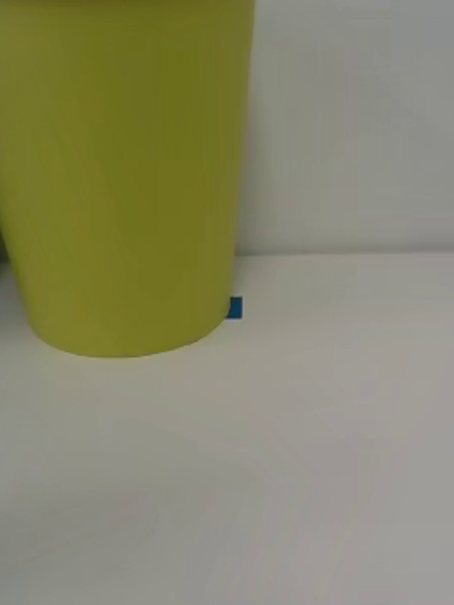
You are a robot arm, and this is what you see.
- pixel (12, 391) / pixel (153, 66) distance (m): 0.217
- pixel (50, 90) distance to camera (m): 0.374
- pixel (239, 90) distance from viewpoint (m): 0.425
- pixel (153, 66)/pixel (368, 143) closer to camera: pixel (153, 66)
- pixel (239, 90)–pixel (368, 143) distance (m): 0.201
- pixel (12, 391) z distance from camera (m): 0.436
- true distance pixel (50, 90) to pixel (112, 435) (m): 0.193
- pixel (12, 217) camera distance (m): 0.440
